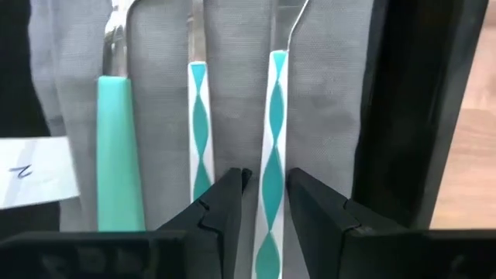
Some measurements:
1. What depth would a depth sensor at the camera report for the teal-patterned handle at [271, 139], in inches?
4.0 in from the camera.
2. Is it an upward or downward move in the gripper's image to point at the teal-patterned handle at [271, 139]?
Looks like up.
